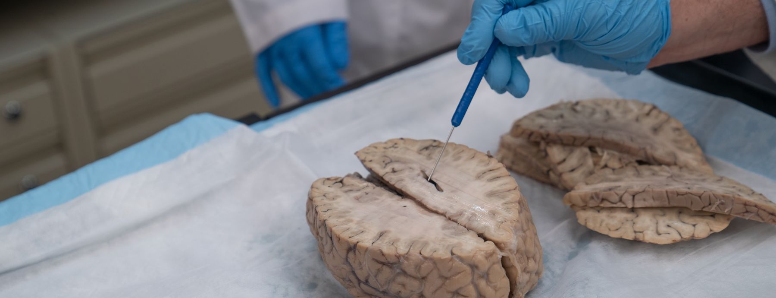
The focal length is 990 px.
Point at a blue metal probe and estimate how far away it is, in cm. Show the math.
Pixel: (470, 90)
Edges: (428, 180), (511, 6)
Size in pixels = √((511 − 428)² + (180 − 6)²) = 193 px
Physical size ≈ 13.6 cm
Depth = focal length × physical size ÷ size in pixels = 990 × 13.6 ÷ 193 = 69.8 cm
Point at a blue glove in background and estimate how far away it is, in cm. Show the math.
Pixel: (305, 61)
Edges: (259, 83), (347, 40)
Size in pixels = √((347 − 259)² + (83 − 40)²) = 98 px
Physical size ≈ 9.4 cm
Depth = focal length × physical size ÷ size in pixels = 990 × 9.4 ÷ 98 = 95.0 cm
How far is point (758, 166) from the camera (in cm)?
75.4
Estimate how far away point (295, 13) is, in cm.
94.2
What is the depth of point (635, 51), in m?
0.728
